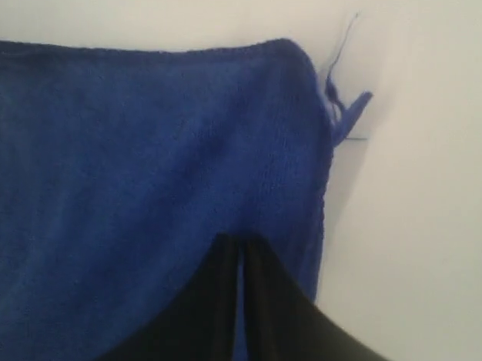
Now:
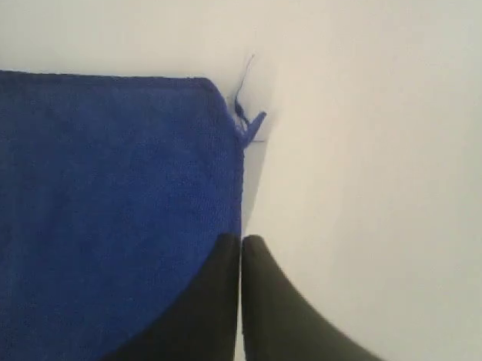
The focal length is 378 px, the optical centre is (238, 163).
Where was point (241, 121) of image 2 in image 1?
[333, 106]
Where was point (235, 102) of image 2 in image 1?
[328, 80]
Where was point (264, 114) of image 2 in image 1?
[369, 96]
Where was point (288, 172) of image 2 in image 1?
[400, 184]
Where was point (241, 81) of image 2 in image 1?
[338, 51]
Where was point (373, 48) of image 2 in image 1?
out of view
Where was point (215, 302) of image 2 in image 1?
on the gripper
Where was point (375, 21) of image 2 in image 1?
out of view
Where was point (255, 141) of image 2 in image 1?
[352, 138]
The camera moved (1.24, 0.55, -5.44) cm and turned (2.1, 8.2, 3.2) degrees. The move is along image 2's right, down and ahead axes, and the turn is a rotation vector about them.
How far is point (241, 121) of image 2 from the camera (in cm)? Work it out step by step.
Match in image 1: (333, 106)
Lens distortion: small
Without the rotation = (333, 106) rotated by (-2.1, -8.2, -3.2) degrees = (274, 118)
Shift in x = 274 - 241 = 33 px
Pixels from centre = 274 - 238 = 36 px
Depth = (focal length * move right - pixels from centre * move ahead) / shift = (378 * 1.24 - 36 * (-5.44)) / 33 = (468.72 - (-195.84)) / 33 = 664.56 / 33 = 20.1 cm
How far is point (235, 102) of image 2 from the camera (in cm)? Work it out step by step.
Match in image 1: (328, 80)
Lens distortion: small
Without the rotation = (328, 80) rotated by (-2.1, -8.2, -3.2) degrees = (268, 93)
Shift in x = 268 - 235 = 33 px
Pixels from centre = 268 - 238 = 30 px
Depth = (focal length * move right - pixels from centre * move ahead) / shift = (378 * 1.24 - 30 * (-5.44)) / 33 = (468.72 - (-163.2)) / 33 = 631.92 / 33 = 19.1 cm
